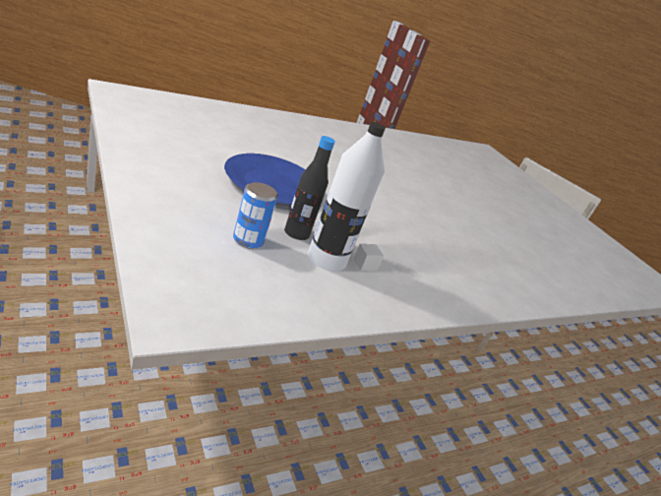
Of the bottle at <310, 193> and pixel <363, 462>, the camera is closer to the bottle at <310, 193>.
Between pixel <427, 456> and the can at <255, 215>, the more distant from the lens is pixel <427, 456>.
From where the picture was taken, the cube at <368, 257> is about 42.4 inches away.
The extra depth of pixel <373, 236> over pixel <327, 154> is 8.3 inches.
